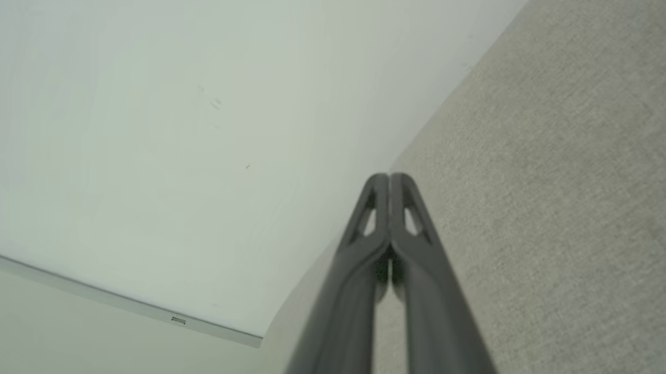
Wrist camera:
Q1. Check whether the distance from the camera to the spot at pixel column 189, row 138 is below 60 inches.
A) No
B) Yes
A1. B)

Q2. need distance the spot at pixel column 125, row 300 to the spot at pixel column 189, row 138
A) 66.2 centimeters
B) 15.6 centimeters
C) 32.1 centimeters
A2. A)

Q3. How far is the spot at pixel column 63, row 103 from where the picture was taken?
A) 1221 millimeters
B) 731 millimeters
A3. B)

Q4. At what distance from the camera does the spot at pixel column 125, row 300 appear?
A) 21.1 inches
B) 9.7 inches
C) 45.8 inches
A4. C)

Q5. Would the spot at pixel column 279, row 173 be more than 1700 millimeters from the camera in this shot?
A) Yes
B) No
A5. B)

